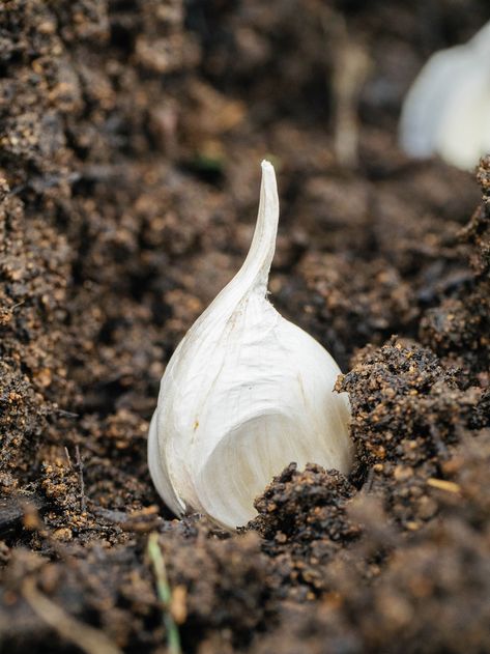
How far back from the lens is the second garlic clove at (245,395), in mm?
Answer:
128 mm
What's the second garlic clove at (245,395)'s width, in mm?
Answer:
23 mm
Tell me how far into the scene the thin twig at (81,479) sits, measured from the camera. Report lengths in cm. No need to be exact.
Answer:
14 cm
